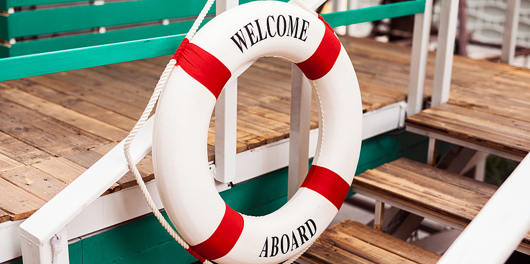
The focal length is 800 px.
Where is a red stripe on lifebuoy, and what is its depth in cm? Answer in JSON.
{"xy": [322, 56], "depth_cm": 243.8}
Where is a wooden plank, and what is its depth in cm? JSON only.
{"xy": [417, 196], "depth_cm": 270.7}
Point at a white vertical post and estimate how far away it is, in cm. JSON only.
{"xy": [299, 130], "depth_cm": 263.2}
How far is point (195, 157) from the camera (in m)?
2.200
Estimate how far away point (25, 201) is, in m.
2.236
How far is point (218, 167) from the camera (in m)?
2.551
